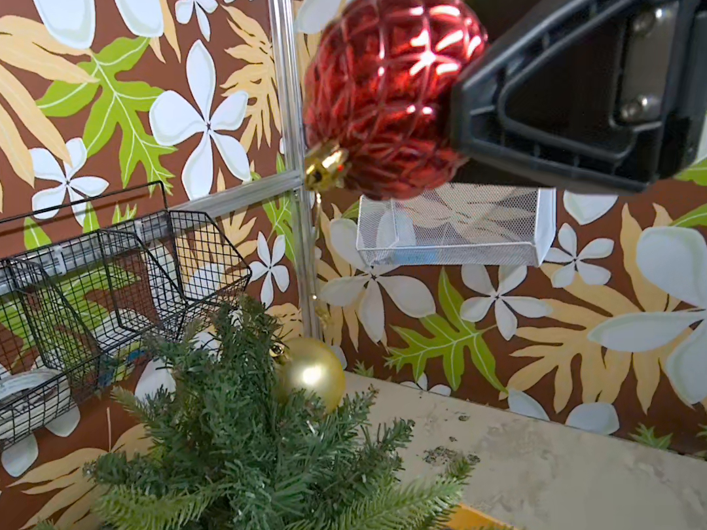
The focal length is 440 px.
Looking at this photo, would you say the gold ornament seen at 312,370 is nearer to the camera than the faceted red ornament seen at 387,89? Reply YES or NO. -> NO
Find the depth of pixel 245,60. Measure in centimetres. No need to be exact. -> 77 cm
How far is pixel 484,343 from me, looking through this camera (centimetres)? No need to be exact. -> 86 cm
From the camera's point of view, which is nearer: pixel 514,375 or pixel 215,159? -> pixel 215,159
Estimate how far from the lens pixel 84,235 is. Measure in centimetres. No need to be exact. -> 48 cm
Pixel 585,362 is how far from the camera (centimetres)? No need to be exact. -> 79 cm
